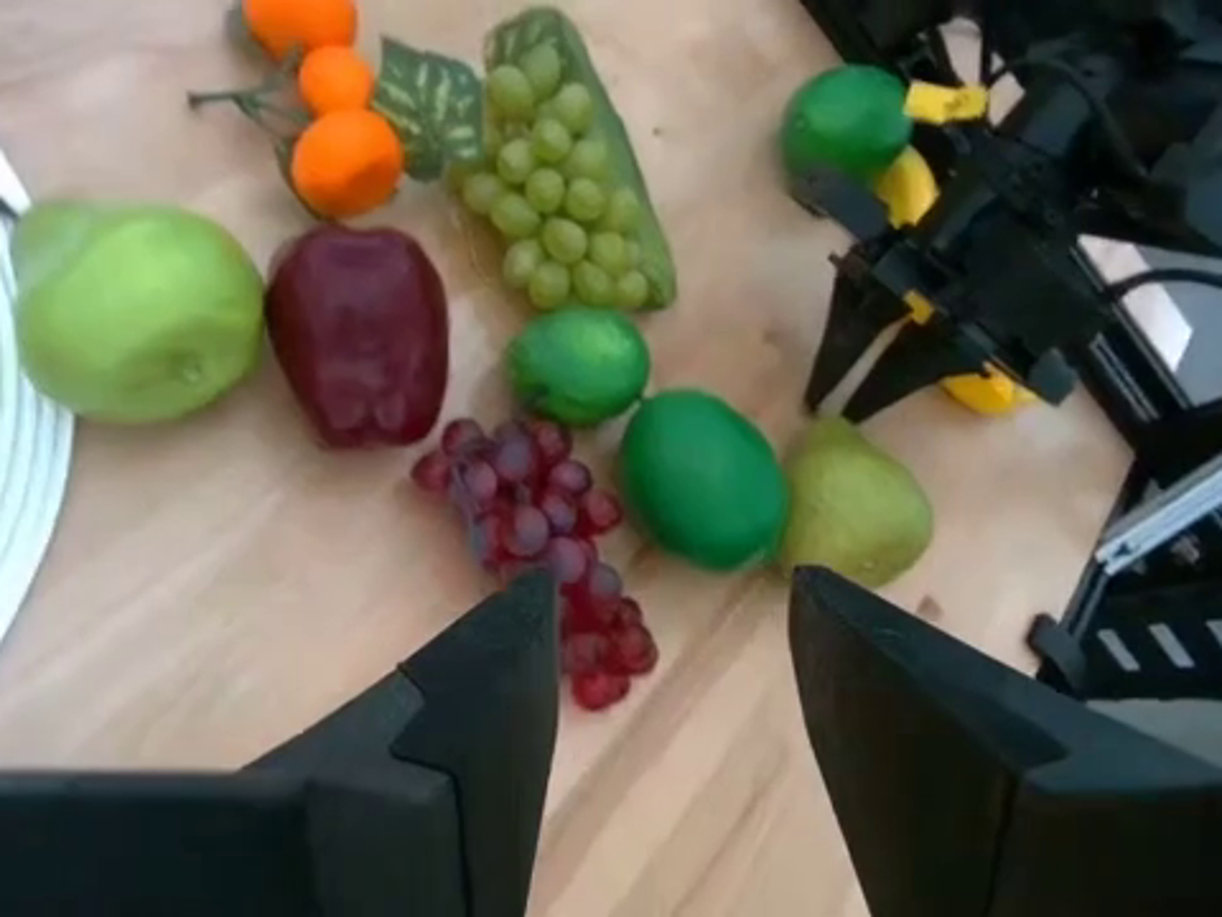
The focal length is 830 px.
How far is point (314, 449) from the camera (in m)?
0.322
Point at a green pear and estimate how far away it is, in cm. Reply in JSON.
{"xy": [861, 510], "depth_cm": 36.2}
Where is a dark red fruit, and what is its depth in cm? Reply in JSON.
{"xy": [596, 686], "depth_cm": 32.1}
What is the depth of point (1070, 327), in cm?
35.7
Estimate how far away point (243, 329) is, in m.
0.271
